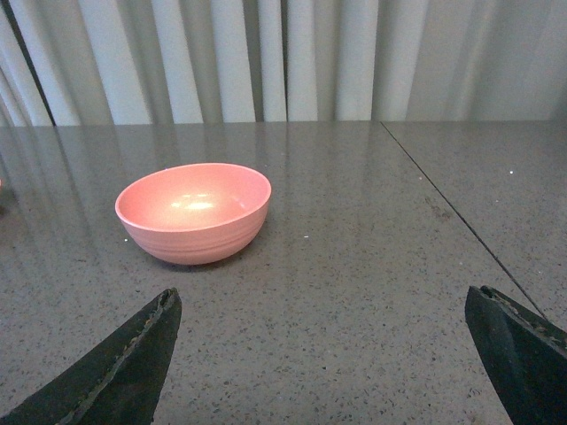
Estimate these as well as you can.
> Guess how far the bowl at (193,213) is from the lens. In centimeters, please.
37.7
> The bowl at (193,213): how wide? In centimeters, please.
11.8
